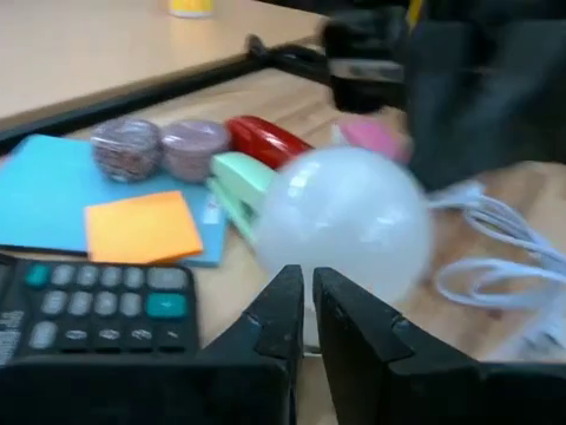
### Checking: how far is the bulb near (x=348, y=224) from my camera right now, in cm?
12.9 cm

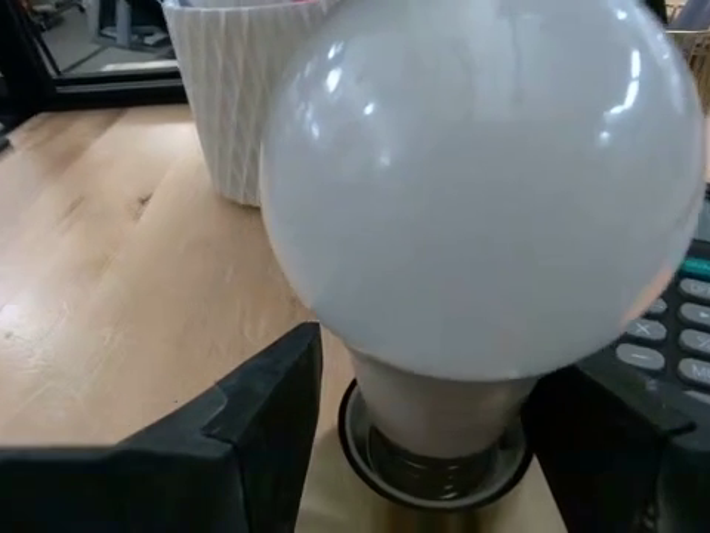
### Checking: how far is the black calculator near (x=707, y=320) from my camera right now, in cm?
17.8 cm

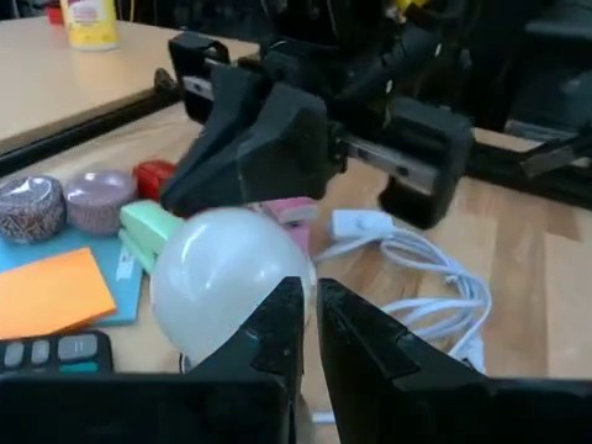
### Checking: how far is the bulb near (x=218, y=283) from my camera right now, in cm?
12.7 cm

